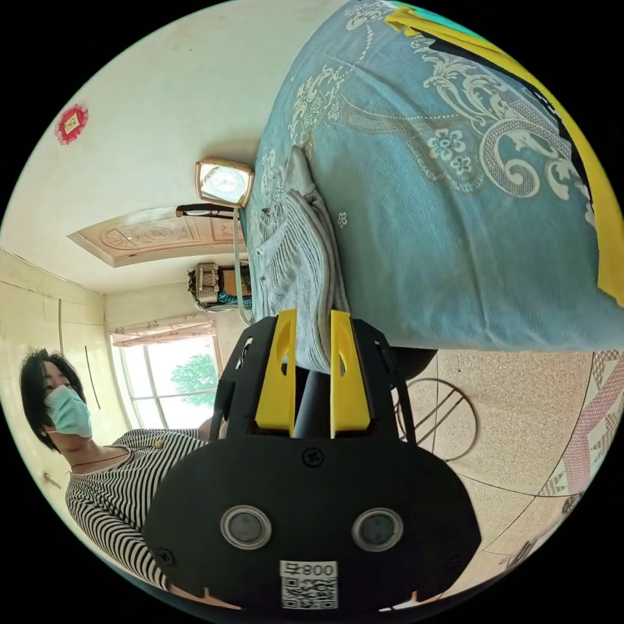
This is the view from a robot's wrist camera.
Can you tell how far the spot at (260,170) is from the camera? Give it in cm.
Estimated at 68.1 cm.
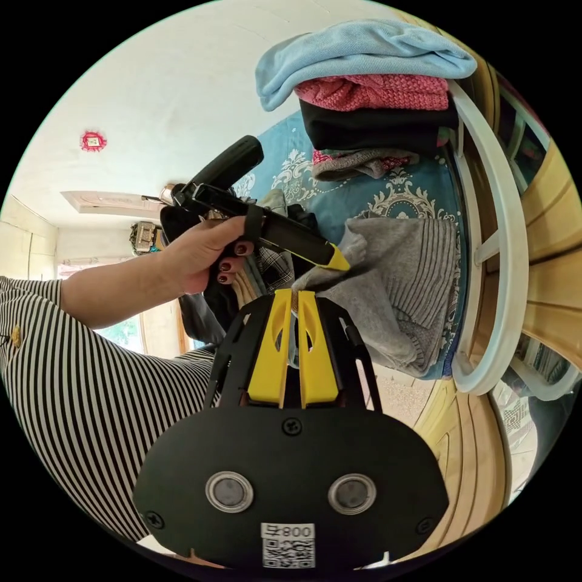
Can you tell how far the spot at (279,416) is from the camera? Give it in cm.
Estimated at 4.7 cm.
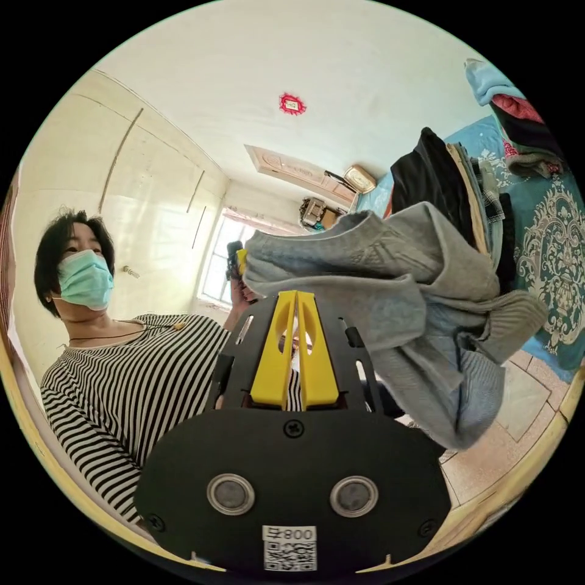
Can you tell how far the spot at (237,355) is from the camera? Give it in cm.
Estimated at 7.3 cm.
